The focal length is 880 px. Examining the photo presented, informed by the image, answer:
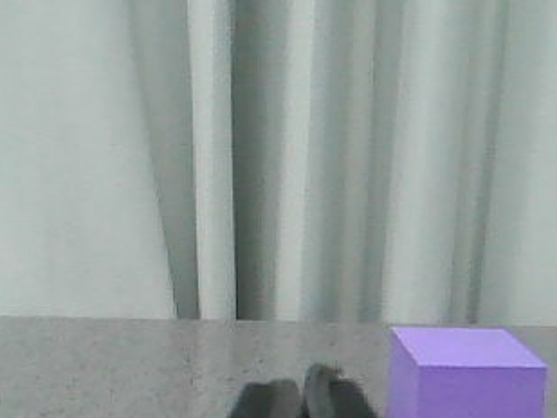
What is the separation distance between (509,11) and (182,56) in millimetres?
249

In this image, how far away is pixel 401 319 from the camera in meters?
0.686

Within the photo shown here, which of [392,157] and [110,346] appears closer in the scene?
[110,346]

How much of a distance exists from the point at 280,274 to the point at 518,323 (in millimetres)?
195

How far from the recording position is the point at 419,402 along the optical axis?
0.401m

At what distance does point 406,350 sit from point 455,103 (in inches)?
11.43

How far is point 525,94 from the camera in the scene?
67.6 centimetres

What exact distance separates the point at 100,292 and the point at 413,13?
0.312 meters

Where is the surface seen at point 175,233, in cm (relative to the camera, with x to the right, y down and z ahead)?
(-7.9, 1.9, 68.0)

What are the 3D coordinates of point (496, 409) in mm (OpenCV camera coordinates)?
(100, 93, 403)

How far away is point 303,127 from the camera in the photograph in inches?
25.99

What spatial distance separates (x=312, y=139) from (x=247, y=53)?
0.268 feet

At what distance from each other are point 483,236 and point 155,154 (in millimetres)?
270

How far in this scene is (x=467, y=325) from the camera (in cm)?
71.9

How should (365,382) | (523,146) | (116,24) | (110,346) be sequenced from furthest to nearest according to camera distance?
(523,146), (116,24), (110,346), (365,382)

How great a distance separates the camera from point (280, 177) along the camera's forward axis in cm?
67.9

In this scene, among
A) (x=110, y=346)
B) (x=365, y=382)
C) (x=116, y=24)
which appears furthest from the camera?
(x=116, y=24)

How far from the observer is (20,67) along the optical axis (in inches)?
25.15

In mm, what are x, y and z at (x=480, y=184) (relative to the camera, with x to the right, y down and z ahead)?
(161, -19, 701)

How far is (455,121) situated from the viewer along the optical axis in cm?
66.7

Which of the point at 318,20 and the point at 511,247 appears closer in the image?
the point at 318,20

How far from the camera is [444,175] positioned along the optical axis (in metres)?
0.672
